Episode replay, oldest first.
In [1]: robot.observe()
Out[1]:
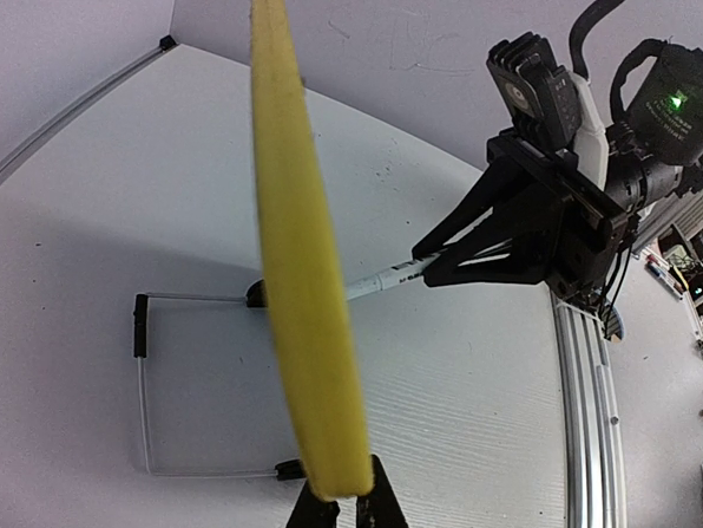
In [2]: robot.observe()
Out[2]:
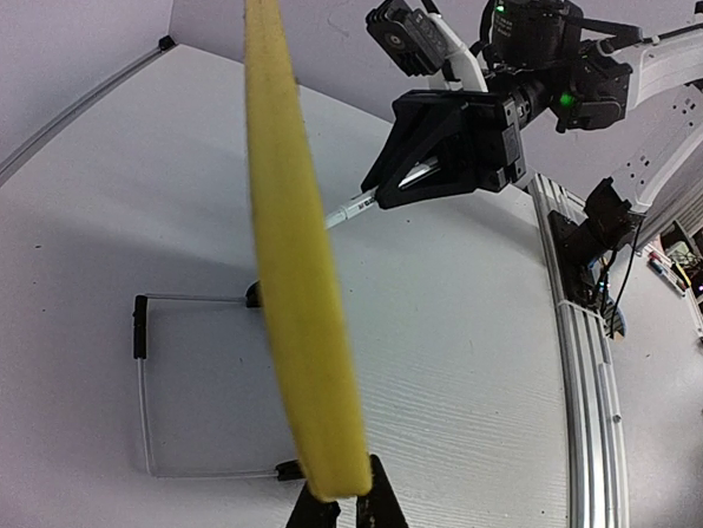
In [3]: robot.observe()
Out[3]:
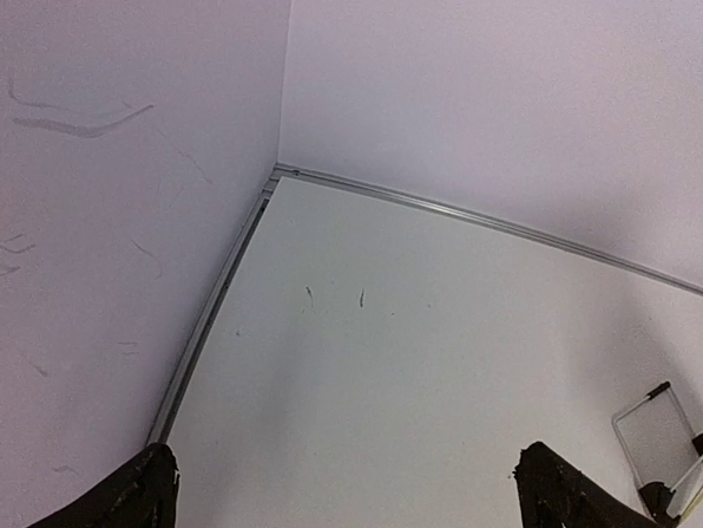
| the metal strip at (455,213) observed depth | 63 cm |
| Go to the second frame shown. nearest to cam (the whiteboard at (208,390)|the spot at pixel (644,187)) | The whiteboard at (208,390) |
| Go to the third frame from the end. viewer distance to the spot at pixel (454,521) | 30 cm |
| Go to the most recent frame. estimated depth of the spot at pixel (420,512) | 33 cm |
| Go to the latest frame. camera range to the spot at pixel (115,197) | 23 cm |
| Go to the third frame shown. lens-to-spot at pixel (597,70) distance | 43 cm |
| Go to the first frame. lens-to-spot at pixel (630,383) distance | 50 cm |
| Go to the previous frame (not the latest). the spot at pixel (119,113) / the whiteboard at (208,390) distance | 38 cm |
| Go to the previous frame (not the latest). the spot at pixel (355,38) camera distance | 58 cm |
